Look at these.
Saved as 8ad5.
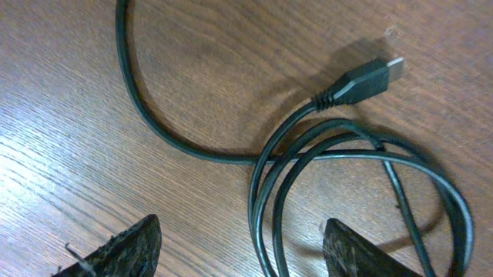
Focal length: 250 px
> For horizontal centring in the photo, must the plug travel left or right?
left
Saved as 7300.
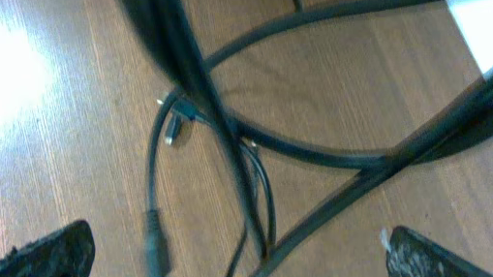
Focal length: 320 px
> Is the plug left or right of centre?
left
